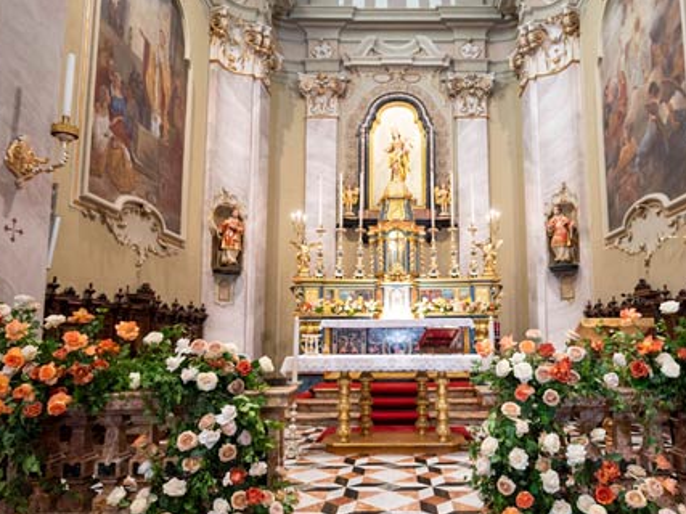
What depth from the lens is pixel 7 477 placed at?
3014 mm

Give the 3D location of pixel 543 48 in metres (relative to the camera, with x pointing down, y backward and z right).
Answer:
(-4.29, -10.57, 4.16)

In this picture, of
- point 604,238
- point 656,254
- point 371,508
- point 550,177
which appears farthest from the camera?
point 550,177

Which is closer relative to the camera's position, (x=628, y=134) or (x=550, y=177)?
(x=628, y=134)

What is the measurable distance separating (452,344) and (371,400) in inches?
47.6

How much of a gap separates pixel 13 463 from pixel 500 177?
1070 cm

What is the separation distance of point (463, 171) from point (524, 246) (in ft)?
7.19

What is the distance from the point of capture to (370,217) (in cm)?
1165

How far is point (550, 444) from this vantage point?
7.38 ft

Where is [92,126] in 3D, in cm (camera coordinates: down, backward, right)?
(-152, -660, -289)

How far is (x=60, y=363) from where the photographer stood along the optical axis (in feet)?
9.61

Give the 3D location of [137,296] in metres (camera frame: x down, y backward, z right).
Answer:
(0.53, -7.19, -2.65)

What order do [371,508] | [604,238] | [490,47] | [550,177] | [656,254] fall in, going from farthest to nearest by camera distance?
1. [490,47]
2. [550,177]
3. [604,238]
4. [656,254]
5. [371,508]

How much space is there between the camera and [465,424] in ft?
21.7

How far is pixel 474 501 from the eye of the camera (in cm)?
377

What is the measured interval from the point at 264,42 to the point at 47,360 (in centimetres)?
954

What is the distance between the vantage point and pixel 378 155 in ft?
39.9

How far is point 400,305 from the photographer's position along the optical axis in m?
8.55

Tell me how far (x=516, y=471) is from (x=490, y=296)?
304 inches

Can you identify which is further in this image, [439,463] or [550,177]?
[550,177]

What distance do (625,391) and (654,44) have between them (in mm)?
6329

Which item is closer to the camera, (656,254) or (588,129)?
(656,254)

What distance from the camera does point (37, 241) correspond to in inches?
154
